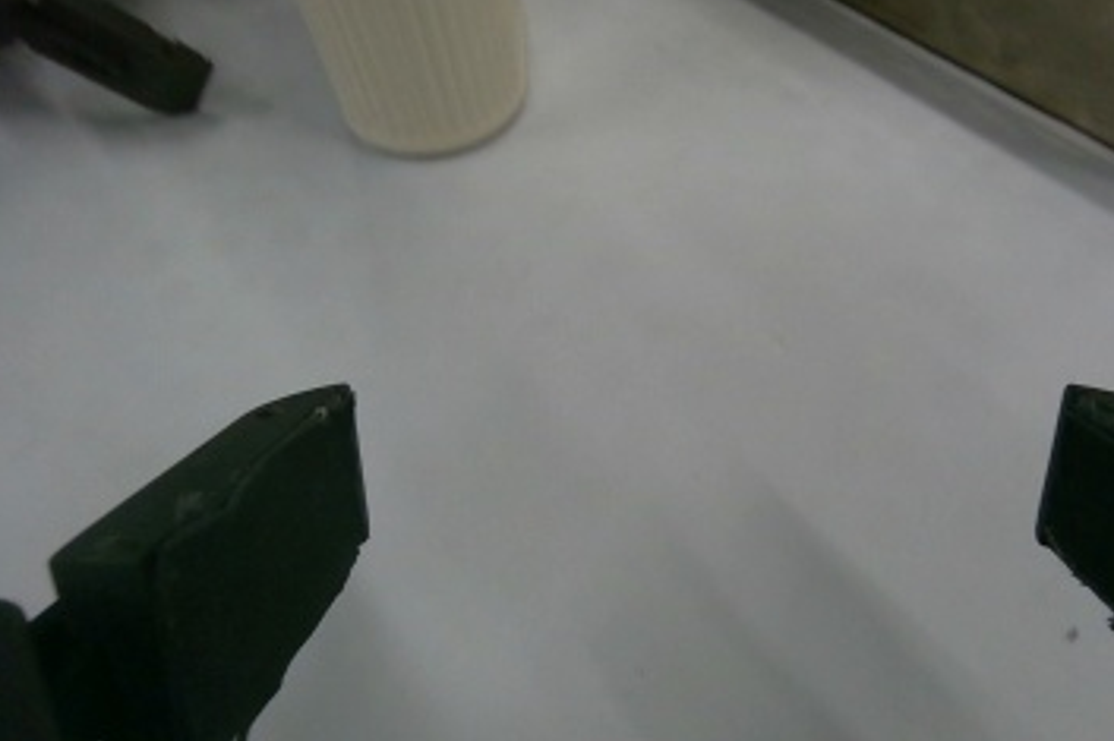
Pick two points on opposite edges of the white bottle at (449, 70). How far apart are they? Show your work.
Physical size ≈ 5.4 cm
Edge pixels: (326, 70), (525, 70)
Size in pixels = 525 - 326 = 199 px
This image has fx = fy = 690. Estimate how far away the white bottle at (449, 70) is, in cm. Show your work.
Distance from the camera = focal length × physical size / size in pixels = 690 × 5.4 / 199 = 18.7 cm
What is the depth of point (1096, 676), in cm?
12.1
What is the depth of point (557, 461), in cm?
14.7
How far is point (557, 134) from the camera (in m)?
0.205
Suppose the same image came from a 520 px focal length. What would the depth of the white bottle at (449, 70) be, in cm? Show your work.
Distance from the camera = focal length × physical size / size in pixels = 520 × 5.4 / 199 = 14.1 cm
